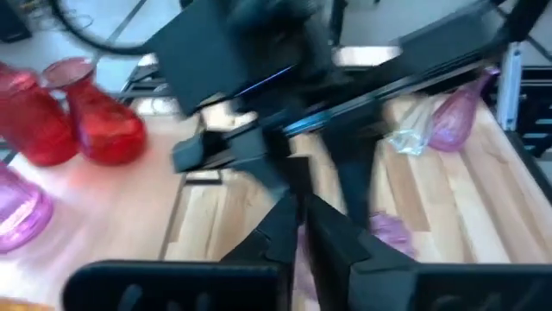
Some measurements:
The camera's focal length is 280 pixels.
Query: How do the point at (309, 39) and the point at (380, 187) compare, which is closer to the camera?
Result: It looks like the point at (309, 39) is nearer.
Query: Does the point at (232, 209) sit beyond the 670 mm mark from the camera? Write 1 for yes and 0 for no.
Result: 0
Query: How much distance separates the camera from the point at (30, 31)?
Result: 2579 mm.
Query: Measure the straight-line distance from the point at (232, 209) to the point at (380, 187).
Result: It's about 234 mm.
